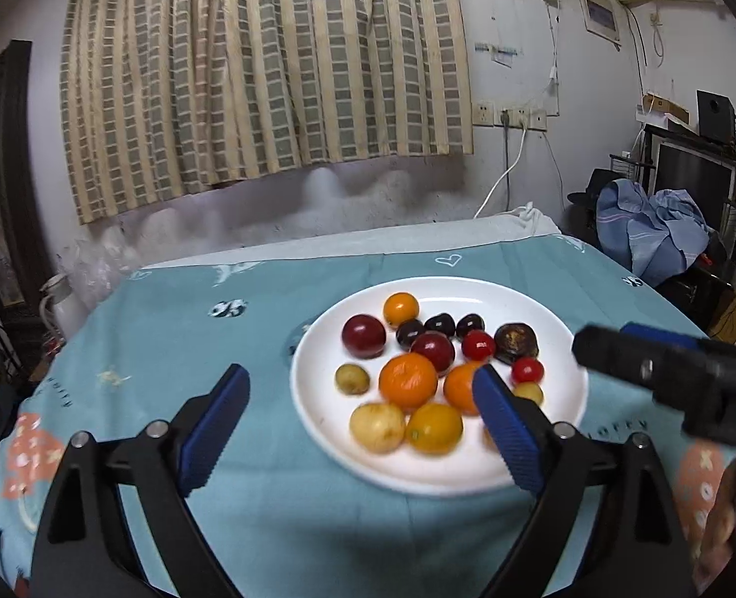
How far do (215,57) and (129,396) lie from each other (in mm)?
867

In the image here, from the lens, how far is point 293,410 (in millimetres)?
246

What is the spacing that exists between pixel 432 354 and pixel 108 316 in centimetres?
47.8

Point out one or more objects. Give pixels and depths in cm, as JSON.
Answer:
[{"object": "white plate", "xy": [330, 415], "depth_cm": 22.8}, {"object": "yellow potato-like fruit", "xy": [377, 426], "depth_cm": 19.0}, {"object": "teal cartoon-print cloth", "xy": [160, 325], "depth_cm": 35.3}, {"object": "brown passion fruit", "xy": [516, 342], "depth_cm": 25.4}]

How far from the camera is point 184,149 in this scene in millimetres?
698

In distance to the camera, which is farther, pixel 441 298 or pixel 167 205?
pixel 167 205

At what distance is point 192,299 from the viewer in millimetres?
409

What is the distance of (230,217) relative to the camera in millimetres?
965

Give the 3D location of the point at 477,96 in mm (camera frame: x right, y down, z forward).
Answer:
(394, -704, 853)

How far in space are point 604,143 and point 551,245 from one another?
1079 mm

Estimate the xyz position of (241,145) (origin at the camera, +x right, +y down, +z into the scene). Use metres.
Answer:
(-0.344, -0.417, 0.708)

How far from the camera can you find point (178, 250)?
0.99 metres

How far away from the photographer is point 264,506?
0.556 ft

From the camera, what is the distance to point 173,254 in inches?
39.03

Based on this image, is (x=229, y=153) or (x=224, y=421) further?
(x=229, y=153)

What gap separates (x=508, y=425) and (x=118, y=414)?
33.4 cm

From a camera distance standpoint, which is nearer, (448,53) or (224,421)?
(224,421)

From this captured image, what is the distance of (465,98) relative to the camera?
736 millimetres
